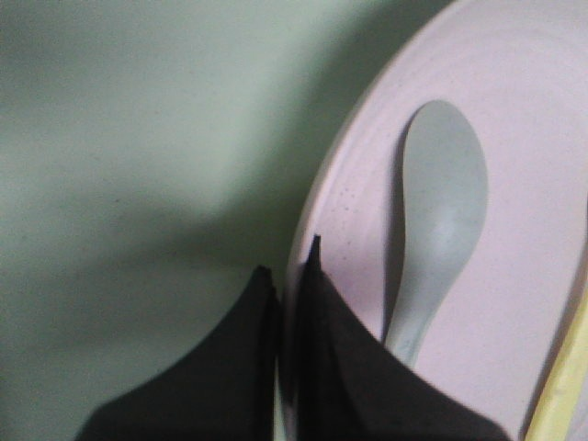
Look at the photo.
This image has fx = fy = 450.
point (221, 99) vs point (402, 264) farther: point (402, 264)
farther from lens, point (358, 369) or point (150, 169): point (150, 169)
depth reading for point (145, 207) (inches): 5.0
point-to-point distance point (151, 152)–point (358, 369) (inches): 3.3
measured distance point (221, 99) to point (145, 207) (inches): 1.6
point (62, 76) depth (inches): 4.6
